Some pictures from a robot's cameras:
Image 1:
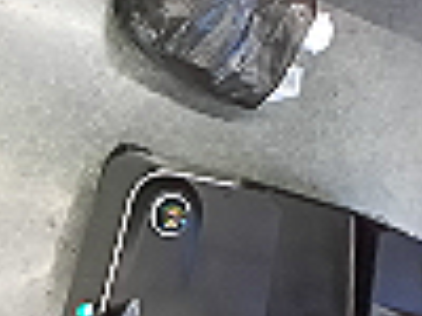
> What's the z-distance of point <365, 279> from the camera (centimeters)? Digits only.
65
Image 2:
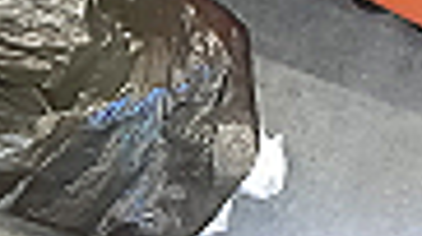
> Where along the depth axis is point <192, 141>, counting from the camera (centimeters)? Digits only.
41
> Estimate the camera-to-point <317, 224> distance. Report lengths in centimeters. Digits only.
83
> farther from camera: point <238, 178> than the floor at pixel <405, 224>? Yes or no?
no
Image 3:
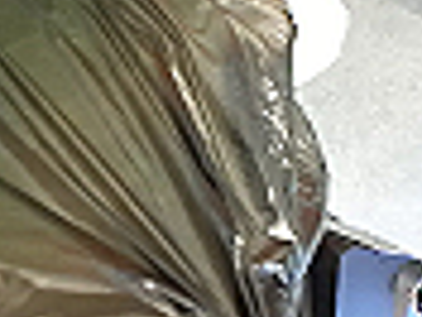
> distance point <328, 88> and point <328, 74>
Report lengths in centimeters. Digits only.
3
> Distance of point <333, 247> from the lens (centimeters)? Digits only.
57
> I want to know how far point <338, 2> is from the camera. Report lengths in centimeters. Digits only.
95
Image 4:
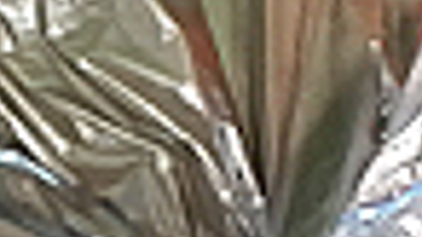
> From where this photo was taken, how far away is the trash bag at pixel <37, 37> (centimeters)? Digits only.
12
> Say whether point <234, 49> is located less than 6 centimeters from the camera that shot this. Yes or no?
no
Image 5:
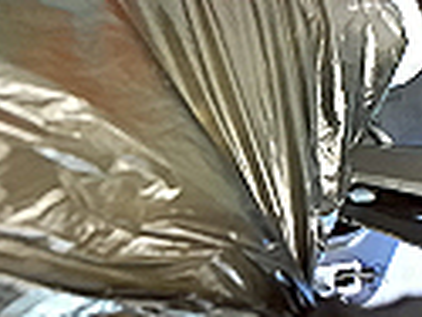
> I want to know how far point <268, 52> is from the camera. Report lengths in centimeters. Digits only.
14
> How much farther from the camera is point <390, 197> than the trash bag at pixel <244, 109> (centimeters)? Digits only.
11
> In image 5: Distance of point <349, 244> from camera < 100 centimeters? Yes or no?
yes
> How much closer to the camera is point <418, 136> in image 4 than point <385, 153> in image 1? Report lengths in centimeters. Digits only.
91
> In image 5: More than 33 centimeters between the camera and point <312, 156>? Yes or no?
no
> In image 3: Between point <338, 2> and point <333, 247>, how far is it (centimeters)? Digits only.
59
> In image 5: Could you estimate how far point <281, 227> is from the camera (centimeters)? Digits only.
13
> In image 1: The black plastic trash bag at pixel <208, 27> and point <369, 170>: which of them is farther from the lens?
point <369, 170>
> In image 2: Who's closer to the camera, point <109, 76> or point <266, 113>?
point <109, 76>
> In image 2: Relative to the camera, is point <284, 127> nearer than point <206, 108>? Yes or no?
no
